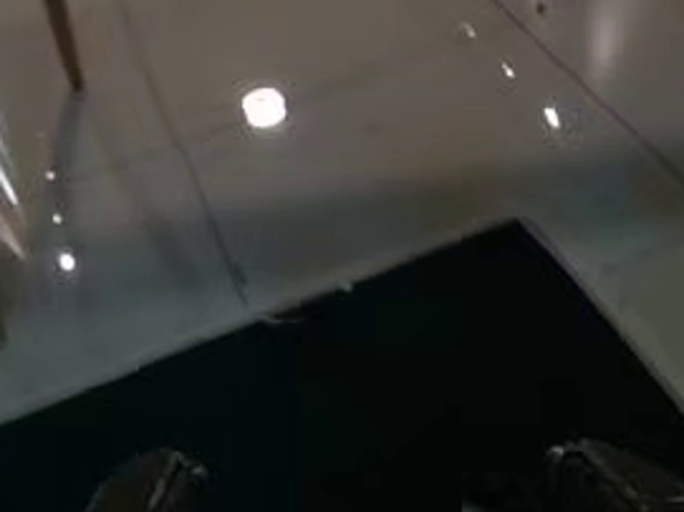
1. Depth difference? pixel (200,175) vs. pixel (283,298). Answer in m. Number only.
0.21
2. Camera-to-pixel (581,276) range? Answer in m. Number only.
1.17
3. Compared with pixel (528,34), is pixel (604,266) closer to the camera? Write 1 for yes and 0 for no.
1
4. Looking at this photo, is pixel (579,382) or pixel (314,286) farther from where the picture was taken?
pixel (314,286)
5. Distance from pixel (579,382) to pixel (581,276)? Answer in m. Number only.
0.16
